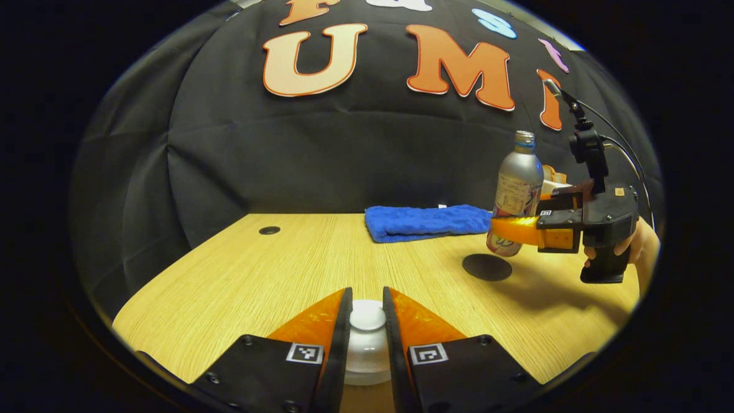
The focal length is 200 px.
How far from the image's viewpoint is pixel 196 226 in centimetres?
49.2

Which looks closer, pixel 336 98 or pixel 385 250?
pixel 385 250

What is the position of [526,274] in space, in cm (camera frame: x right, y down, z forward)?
(27.1, 12.8, 23.7)

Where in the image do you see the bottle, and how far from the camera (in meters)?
(518,183), 0.201 meters

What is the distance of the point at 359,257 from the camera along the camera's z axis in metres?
0.34

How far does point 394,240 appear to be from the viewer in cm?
39.8

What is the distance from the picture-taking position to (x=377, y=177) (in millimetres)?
543

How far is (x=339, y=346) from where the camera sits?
7.1cm

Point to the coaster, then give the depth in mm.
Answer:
[486, 267], 278 mm

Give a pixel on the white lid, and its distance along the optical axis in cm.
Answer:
[368,316], 10.5 cm

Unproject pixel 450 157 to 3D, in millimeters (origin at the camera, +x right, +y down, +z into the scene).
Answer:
(238, -159, 516)

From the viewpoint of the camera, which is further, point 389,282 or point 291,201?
point 291,201

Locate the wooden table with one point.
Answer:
(264, 276)

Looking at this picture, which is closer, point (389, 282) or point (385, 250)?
point (389, 282)

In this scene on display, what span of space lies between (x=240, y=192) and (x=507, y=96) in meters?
0.90

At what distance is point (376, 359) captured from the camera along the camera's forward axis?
0.238 ft

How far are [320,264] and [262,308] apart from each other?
14.1 centimetres

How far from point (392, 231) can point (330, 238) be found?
13.8 centimetres

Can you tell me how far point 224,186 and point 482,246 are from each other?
71.8 cm

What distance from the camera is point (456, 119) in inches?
18.34

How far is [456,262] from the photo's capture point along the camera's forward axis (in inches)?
12.12

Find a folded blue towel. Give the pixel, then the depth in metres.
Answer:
[428,222], 0.412 metres
